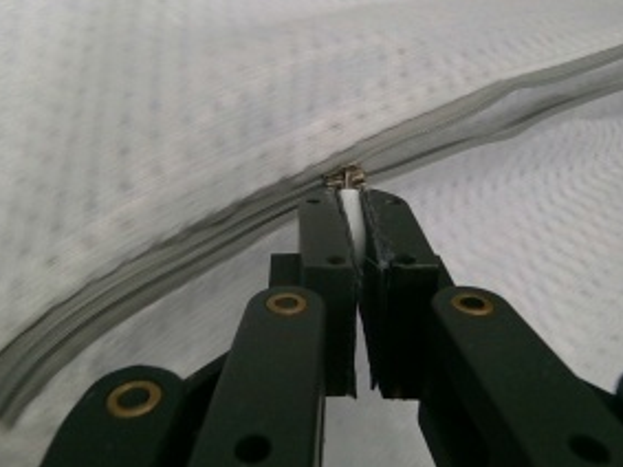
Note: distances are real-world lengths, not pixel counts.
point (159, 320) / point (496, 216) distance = 12.0 cm
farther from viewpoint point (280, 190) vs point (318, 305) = Point (280, 190)
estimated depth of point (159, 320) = 10.6 cm
